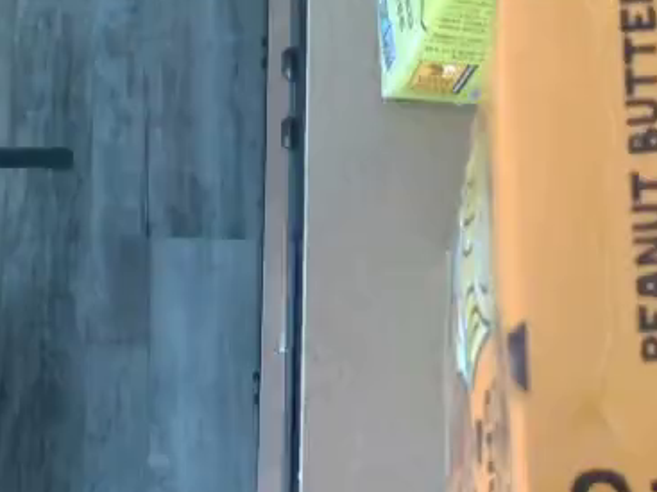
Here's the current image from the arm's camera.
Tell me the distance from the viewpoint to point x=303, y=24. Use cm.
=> 29.9 centimetres
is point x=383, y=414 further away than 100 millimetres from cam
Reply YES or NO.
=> YES
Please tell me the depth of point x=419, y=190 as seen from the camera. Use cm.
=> 28.0 centimetres
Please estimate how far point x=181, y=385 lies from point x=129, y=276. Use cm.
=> 11.0 centimetres
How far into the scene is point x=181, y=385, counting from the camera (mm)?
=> 978 millimetres
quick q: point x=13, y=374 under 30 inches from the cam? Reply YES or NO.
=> NO
